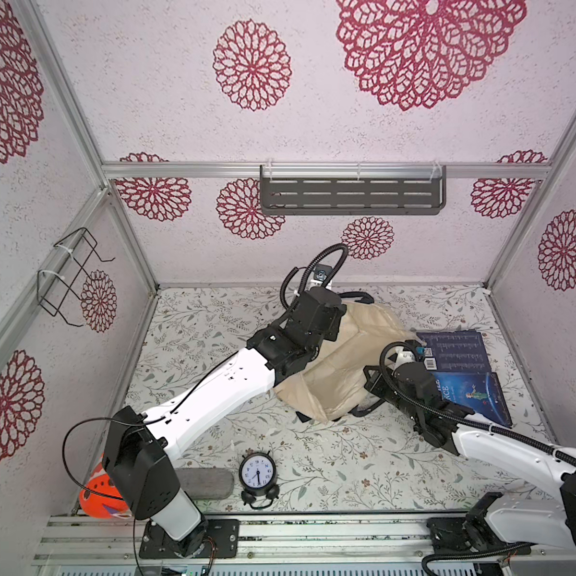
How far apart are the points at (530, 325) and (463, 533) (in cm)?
64.8
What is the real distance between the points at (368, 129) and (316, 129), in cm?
13.1
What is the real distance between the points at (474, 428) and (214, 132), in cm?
86.8
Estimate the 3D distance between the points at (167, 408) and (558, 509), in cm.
57.2
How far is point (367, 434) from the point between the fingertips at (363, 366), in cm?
18.7
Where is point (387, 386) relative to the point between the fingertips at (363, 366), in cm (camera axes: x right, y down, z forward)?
1.4, 1.2, -19.4
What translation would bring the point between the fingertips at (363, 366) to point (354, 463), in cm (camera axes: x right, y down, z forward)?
-2.0, 23.6, 0.4
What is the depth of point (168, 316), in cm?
115.4
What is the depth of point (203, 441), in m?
0.896
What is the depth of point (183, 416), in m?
0.454
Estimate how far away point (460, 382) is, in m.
0.920
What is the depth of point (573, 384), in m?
0.911
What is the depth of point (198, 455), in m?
0.871
